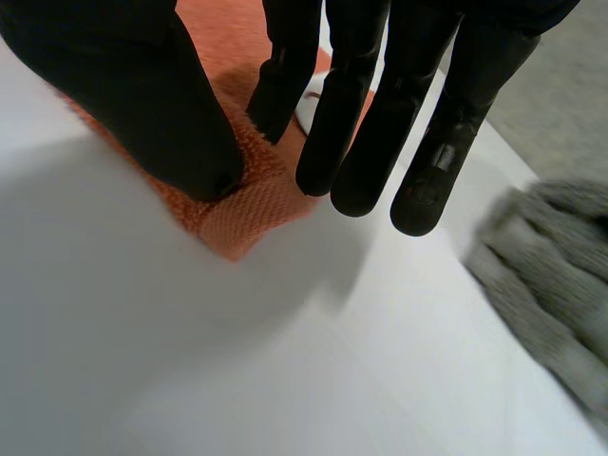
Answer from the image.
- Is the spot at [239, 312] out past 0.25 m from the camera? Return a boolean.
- false
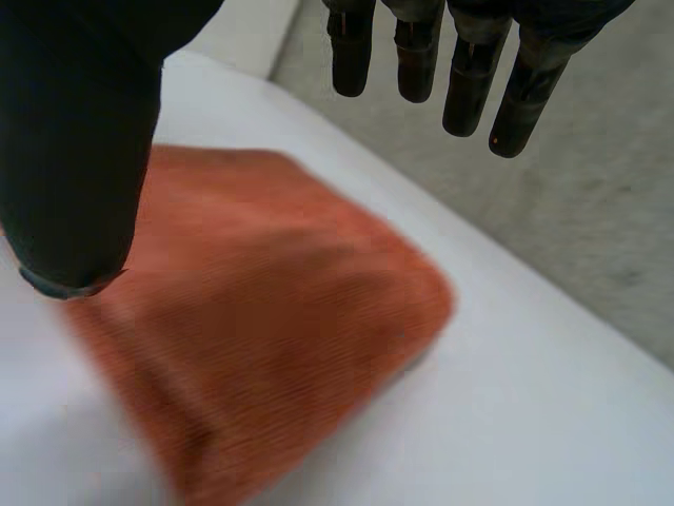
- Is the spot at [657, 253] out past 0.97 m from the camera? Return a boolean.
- false
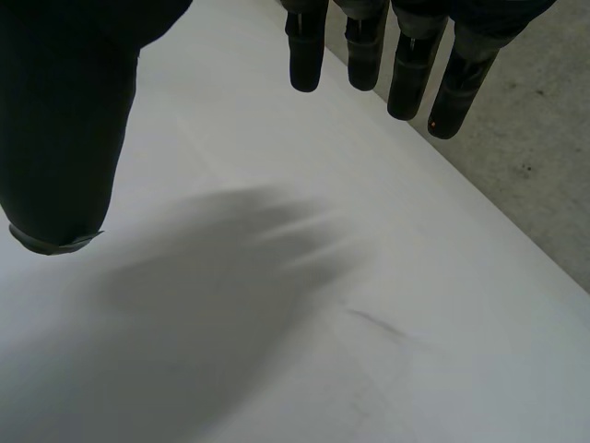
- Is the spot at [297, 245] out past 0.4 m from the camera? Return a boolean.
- false
